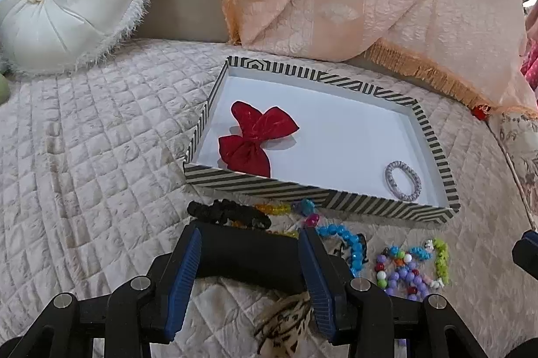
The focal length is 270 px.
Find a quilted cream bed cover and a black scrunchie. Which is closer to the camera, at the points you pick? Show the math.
Quilted cream bed cover: at (77, 155), depth ≈ 29.3 cm
Black scrunchie: at (226, 212), depth ≈ 25.0 cm
Compare the depths: 25.0 < 29.3
Closer to the camera: black scrunchie
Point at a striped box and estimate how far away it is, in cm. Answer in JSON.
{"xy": [296, 190], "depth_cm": 25.8}
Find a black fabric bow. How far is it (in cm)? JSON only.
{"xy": [252, 260], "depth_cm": 20.8}
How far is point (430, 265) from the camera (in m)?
0.239
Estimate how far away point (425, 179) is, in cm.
32.1
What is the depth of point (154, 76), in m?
0.413
